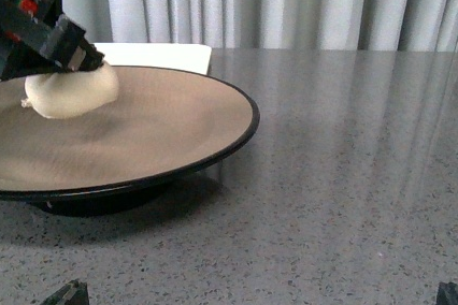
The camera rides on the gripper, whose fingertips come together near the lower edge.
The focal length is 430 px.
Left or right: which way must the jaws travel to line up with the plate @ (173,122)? Left, no doubt.
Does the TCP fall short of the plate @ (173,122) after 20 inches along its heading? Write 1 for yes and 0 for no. 0
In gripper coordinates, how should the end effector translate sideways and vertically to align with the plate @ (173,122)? It's 1.7 inches to the left and 1.8 inches down in the gripper's frame.
